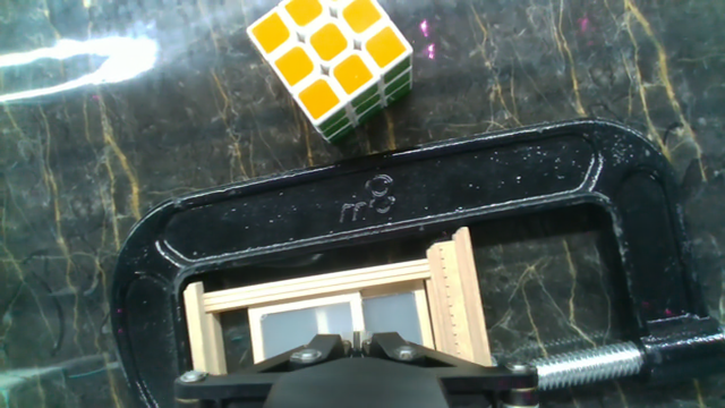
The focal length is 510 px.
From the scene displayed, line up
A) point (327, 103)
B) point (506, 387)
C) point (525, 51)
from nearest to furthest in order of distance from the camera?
point (506, 387)
point (327, 103)
point (525, 51)

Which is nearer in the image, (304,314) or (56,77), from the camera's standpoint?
(304,314)

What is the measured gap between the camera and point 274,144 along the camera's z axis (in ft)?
0.920

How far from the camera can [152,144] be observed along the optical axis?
28.5 centimetres

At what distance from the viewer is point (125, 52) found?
0.951 ft

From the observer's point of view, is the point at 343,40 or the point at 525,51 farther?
the point at 525,51

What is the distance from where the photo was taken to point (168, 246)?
26.6 centimetres

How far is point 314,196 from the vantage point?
10.45 inches

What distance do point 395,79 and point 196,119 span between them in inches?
4.60

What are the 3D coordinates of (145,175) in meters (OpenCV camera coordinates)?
(-0.122, -0.013, 0.284)

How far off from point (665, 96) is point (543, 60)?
0.065 m

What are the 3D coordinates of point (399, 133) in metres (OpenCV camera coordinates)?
(0.018, -0.036, 0.275)

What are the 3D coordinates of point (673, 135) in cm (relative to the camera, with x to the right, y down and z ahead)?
(15.8, -3.3, 26.5)

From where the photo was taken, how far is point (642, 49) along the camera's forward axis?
26.9 centimetres

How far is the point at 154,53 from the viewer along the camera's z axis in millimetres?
288

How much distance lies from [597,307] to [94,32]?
312 mm

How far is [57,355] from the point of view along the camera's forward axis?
28.2 centimetres

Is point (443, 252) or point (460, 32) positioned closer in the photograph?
point (443, 252)

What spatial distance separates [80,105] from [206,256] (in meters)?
0.116

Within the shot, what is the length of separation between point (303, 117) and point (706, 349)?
0.226m

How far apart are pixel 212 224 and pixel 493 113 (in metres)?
0.159

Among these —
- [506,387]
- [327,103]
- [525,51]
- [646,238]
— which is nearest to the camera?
[506,387]

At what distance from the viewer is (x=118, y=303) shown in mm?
267
